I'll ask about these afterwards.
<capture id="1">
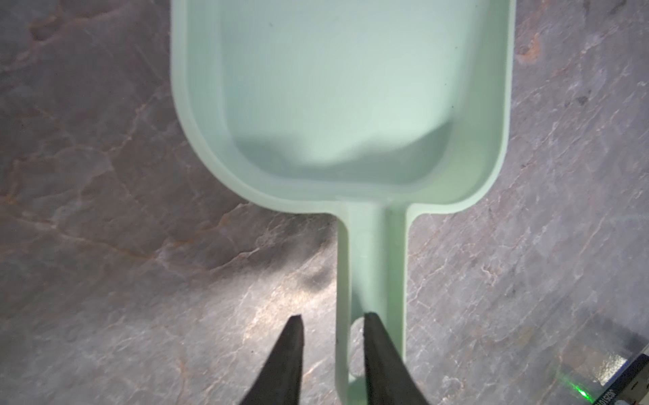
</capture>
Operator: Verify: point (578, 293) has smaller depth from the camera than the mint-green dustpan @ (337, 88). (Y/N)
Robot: N
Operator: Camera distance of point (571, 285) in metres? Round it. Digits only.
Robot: 0.21
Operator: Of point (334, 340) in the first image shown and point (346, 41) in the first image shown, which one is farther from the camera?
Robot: point (334, 340) in the first image shown
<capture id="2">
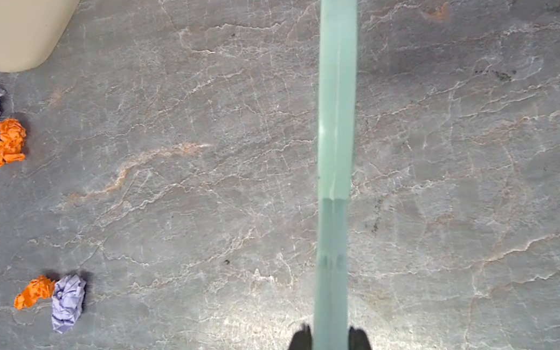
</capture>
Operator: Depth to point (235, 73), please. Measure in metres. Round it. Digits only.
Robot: 0.32
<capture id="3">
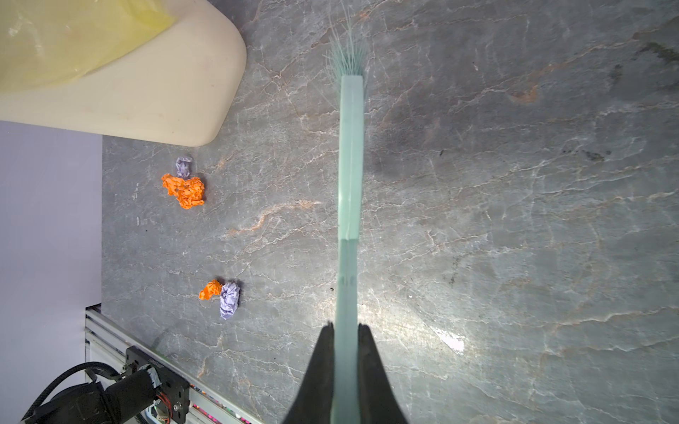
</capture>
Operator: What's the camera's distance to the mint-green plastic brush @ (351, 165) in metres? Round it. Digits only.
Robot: 0.10
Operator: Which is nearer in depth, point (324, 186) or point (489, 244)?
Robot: point (489, 244)
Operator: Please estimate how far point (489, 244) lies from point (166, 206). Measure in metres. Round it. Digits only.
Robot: 0.51
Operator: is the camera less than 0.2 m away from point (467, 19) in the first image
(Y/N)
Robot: Y
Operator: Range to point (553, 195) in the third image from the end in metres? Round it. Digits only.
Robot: 0.18
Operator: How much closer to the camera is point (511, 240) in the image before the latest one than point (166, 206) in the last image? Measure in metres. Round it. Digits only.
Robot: 0.19
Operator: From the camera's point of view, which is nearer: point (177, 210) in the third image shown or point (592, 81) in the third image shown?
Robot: point (592, 81) in the third image shown
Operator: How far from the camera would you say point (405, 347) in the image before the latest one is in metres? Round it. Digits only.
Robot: 0.28
